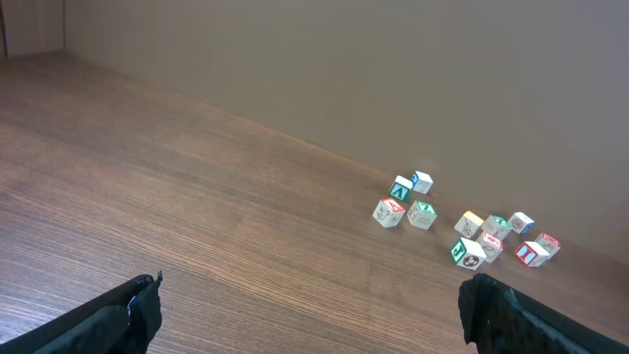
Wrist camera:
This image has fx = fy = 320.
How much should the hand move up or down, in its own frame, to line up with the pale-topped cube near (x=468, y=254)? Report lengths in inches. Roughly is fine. down by 8
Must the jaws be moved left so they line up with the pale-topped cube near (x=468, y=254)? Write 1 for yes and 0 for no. 0
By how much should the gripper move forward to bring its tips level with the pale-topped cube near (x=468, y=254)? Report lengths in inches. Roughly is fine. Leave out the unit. 11
